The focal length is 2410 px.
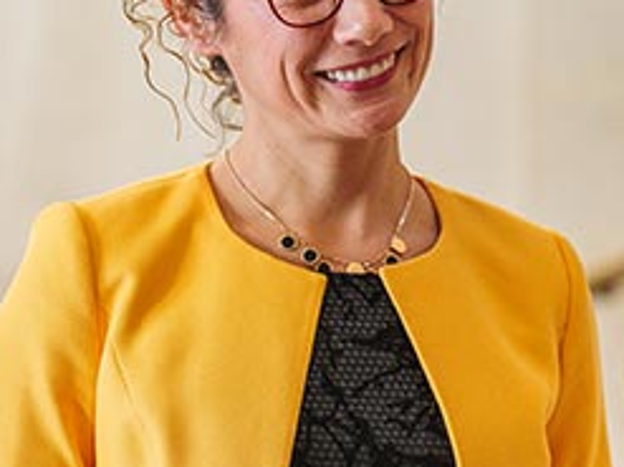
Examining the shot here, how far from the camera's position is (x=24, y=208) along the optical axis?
628 centimetres

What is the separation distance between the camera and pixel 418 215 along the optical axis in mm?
2045

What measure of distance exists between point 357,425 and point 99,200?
281mm

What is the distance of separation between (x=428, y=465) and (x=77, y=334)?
0.29 m

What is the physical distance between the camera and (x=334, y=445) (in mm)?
1893

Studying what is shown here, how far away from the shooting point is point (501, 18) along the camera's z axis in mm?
6491

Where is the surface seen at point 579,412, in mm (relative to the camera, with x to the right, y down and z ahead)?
(224, 150, 2017)

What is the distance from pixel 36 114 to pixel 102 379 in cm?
446

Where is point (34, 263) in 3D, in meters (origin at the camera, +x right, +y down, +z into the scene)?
(-0.22, 0.02, 1.90)

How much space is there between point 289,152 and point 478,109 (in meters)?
4.56

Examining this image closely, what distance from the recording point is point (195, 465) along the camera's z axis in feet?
6.08

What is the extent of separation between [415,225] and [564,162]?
441cm

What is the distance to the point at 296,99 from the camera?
6.31ft

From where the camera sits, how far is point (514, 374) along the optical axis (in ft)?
6.41

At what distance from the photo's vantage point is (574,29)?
21.0ft

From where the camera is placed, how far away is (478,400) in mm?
1926

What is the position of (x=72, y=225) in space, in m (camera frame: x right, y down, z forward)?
(-0.19, -0.01, 1.91)

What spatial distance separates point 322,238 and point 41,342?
0.83 ft
